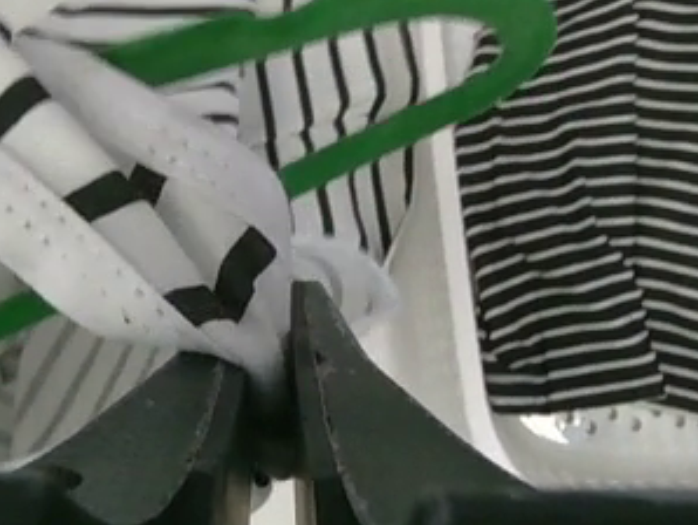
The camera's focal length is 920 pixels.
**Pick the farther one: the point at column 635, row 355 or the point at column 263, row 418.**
The point at column 635, row 355.

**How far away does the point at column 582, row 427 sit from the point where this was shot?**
0.454 metres.

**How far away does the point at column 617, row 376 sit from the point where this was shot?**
0.434 metres.

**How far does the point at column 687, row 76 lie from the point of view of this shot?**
0.441 metres.

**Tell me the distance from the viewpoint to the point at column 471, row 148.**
0.452 metres.

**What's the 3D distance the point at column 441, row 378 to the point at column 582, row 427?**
0.070 metres.

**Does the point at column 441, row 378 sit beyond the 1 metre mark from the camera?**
No.

